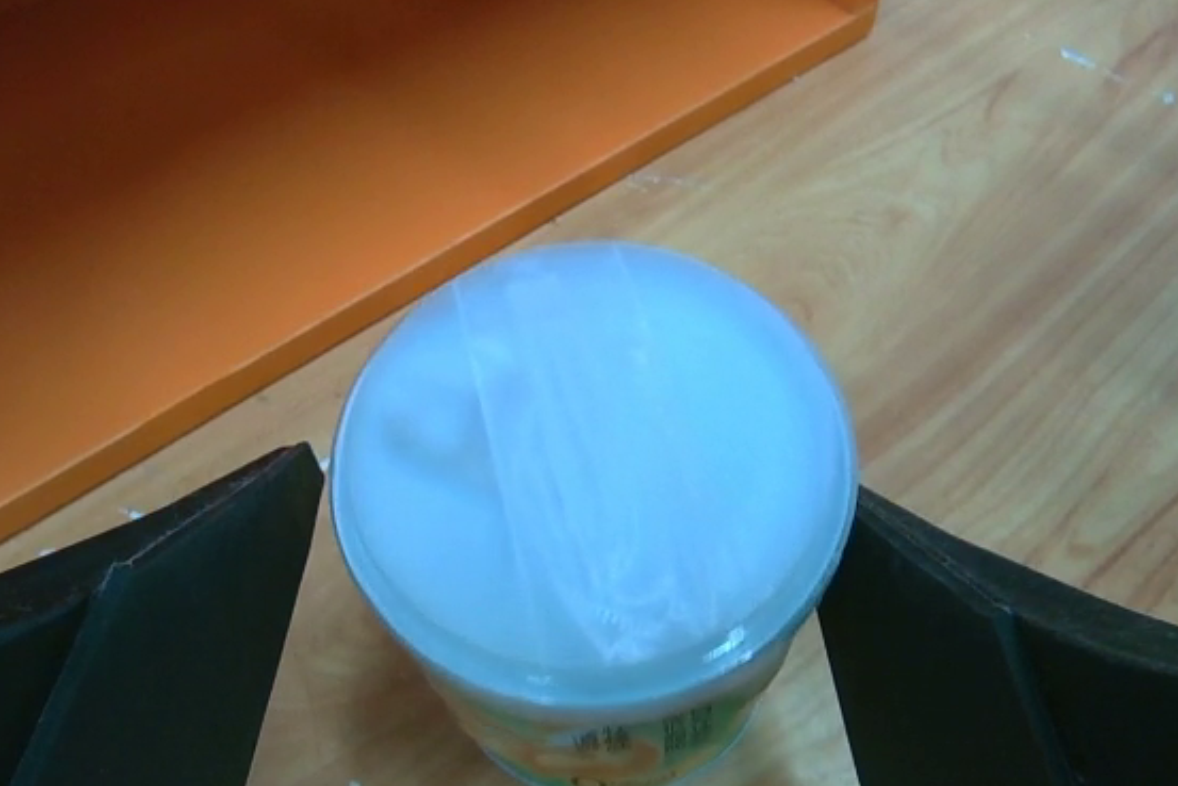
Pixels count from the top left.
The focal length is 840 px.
Determine the physical width of the translucent white lid.
A. 13 centimeters
B. 7 centimeters
Answer:
B
How far into the scene is the translucent white lid, counting from the camera?
A. 11 centimeters
B. 25 centimeters
Answer:
A
